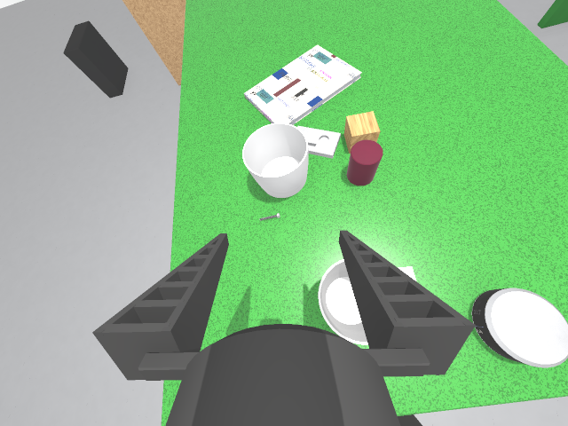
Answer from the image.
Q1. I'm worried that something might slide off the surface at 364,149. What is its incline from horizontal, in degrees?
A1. approx. 0 deg

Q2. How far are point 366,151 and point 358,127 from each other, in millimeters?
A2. approx. 71 millimeters

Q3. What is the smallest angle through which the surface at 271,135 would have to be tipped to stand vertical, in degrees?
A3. approx. 3 deg

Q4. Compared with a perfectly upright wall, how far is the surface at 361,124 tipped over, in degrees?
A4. approx. 90 deg

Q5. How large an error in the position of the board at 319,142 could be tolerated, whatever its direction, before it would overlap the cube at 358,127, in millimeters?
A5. approx. 7 millimeters

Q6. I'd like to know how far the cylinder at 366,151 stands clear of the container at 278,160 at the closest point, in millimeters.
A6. approx. 68 millimeters

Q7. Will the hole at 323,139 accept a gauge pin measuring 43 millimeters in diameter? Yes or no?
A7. no

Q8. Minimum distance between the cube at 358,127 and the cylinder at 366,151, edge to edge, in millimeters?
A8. approx. 27 millimeters

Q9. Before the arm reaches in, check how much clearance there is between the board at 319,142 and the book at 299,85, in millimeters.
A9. approx. 17 millimeters

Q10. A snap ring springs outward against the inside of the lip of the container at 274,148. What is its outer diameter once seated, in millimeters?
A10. approx. 104 millimeters

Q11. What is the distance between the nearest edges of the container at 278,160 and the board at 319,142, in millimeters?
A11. approx. 18 millimeters

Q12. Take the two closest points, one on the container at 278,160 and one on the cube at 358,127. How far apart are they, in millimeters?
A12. approx. 84 millimeters

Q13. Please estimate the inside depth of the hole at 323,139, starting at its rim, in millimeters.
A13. approx. 6 millimeters

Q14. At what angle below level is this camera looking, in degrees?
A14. approx. 66 deg

